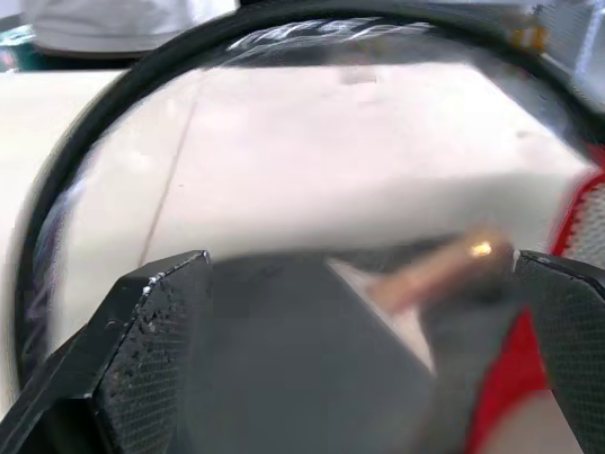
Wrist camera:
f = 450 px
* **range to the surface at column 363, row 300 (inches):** 10.0
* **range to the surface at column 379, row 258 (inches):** 11.6
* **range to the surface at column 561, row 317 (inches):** 3.2
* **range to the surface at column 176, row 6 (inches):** 31.9
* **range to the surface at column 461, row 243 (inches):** 11.7
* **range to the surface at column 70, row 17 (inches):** 31.8
